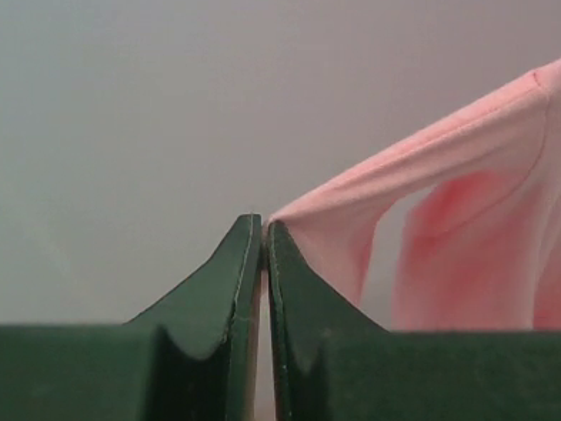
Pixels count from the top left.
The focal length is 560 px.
> the depth at point column 467, row 194?
16.2 cm
> Estimate, in the real 3D scene, the distance from point column 457, row 316 to point column 133, row 0.
21.2 cm
> I'm wondering how far point column 107, row 190 is from point column 191, row 103.
7.1 cm
> So how far away from us is point column 92, row 280 in this picture?
35.8 cm
> how far between point column 310, row 139 and point column 92, row 280
16.7 cm
> What's the distance from my viewpoint to point column 133, row 0?
27.5 cm
